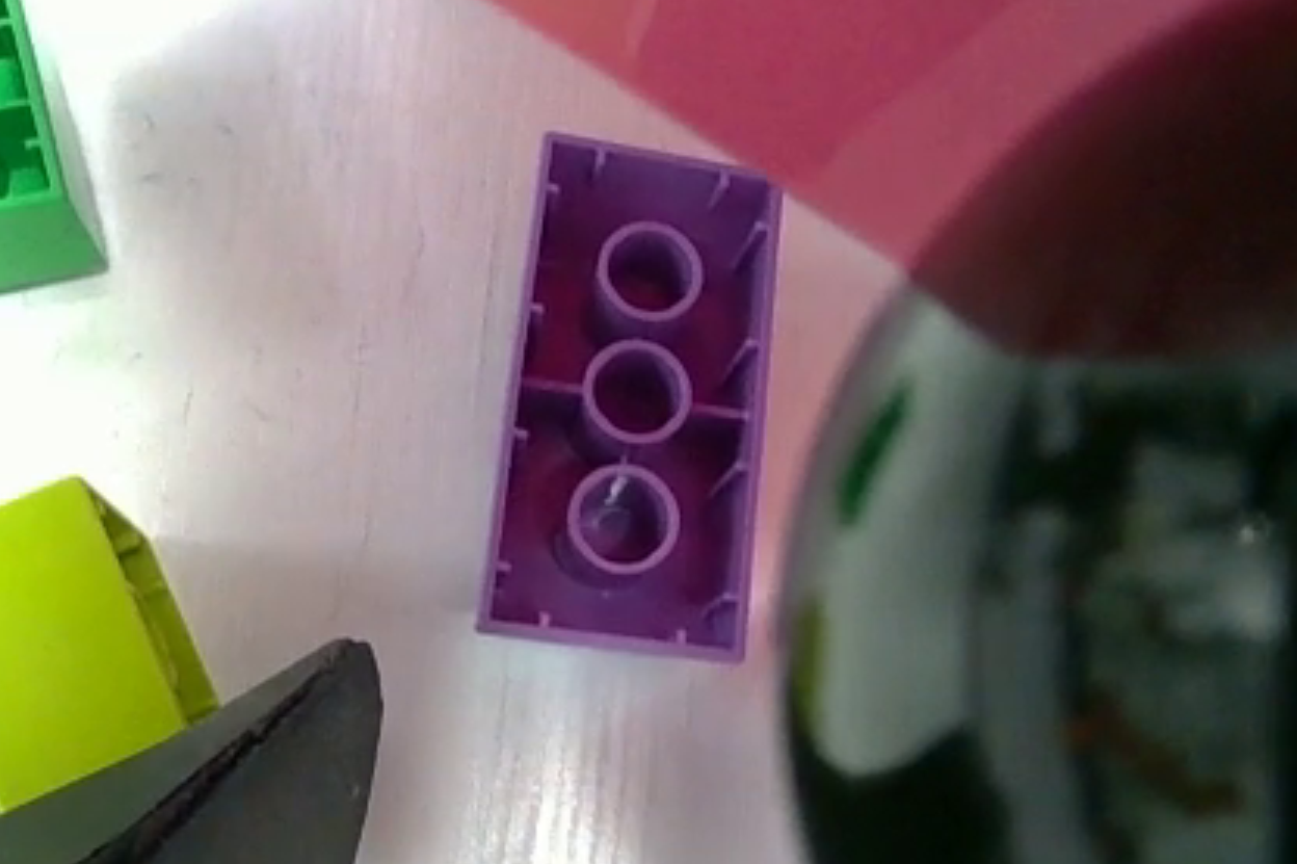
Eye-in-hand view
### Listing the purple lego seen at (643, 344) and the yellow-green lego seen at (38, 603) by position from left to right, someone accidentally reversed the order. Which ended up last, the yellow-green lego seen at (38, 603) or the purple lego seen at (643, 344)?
The yellow-green lego.

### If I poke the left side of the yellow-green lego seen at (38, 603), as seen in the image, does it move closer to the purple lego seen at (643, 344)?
Yes.

